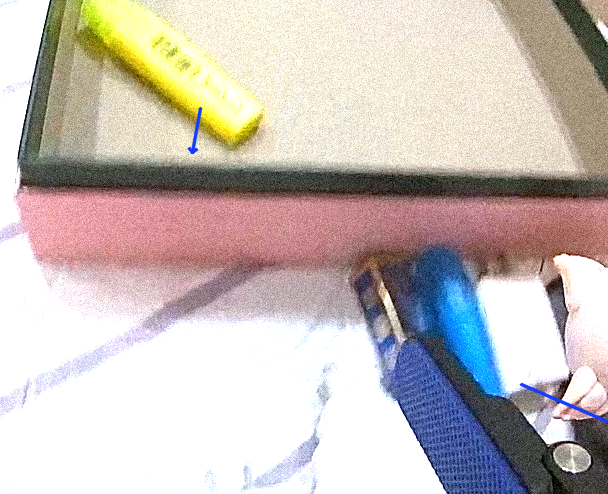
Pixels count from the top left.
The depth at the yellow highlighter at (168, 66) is 237 mm.
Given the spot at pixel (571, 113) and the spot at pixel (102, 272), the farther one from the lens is the spot at pixel (571, 113).
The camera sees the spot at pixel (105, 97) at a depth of 239 mm.
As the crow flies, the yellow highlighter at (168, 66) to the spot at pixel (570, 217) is 189 mm.
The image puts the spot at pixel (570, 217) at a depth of 231 mm.
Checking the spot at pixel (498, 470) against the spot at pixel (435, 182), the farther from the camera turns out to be the spot at pixel (435, 182).
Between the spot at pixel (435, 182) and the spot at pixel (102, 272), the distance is 124 mm.
